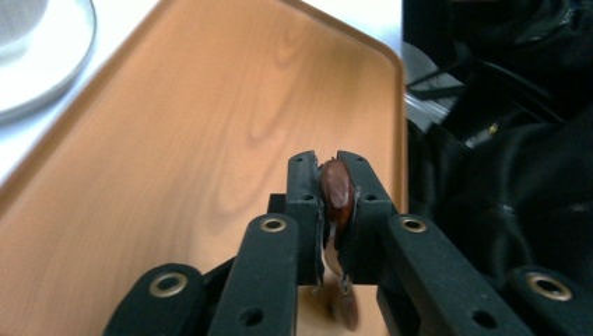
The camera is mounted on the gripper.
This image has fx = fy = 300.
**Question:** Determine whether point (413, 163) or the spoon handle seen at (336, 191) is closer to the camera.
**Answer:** The spoon handle seen at (336, 191).

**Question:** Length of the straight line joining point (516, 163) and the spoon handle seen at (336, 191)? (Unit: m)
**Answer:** It's about 0.305 m.

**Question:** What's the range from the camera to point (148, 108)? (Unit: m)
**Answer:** Roughly 0.230 m from the viewpoint.

